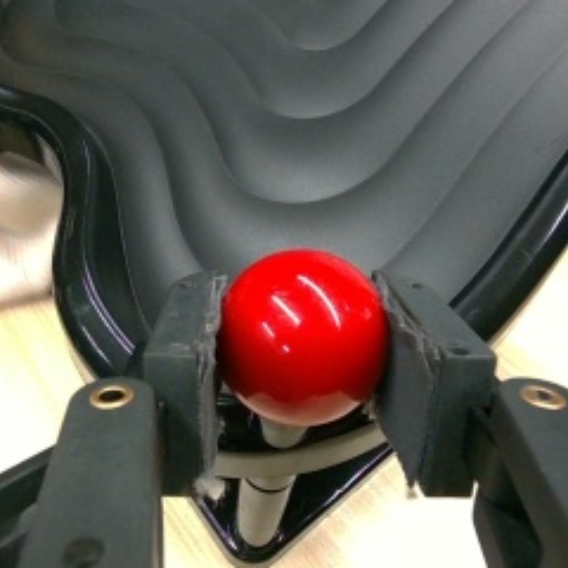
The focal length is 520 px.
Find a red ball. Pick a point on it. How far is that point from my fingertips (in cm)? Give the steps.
Where the fingertips would meet: pixel (290, 313), depth ~ 11.2 cm
Red ball: pixel (301, 334), depth ~ 8.7 cm
Ahead = object depth - fingertip depth = 8.7 - 11.2 = -2.5 cm
Right of the fingertips ~ 0.0 cm
Down from the fingertips ~ 0.2 cm
Distance = sqrt(ahead**2 + right**2 + down**2) = sqrt((-2.5)**2 + 0.0**2 + 0.2**2) = 2.5 cm
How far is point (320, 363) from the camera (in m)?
0.086
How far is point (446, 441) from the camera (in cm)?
7.7
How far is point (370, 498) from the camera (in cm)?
21.1
